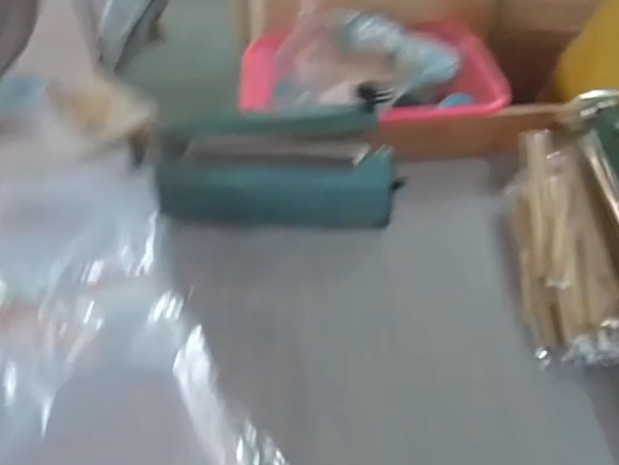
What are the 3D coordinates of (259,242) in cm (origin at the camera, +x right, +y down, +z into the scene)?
(-6.2, 1.2, 70.0)

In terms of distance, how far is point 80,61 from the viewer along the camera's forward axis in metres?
0.77

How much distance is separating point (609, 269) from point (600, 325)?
6.4 cm

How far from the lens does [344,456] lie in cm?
50.7

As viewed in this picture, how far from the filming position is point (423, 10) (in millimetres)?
847

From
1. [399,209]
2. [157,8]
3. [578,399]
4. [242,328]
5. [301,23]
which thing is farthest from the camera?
[157,8]

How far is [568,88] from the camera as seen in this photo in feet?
2.80

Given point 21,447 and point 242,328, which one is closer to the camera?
point 21,447

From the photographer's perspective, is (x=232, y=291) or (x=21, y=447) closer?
(x=21, y=447)

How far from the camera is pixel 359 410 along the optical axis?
1.761 feet

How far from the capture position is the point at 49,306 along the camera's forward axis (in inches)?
21.17

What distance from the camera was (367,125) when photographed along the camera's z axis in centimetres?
64.7

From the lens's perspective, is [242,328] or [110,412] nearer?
[110,412]

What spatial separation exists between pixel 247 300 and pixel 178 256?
10.3cm

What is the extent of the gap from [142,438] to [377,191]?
37.4 cm

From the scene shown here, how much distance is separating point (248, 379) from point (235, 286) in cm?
12.5

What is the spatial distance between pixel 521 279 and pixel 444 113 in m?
0.30

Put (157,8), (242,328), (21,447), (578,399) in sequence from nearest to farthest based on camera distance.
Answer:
(21,447), (578,399), (242,328), (157,8)

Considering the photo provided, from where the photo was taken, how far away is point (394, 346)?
0.58 metres

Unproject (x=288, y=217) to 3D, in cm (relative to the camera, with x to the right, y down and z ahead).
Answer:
(-2.6, -1.9, 71.3)

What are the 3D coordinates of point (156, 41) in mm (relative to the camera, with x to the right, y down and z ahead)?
(-603, -753, 2221)

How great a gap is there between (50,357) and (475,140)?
61.7cm

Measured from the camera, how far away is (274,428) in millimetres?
521
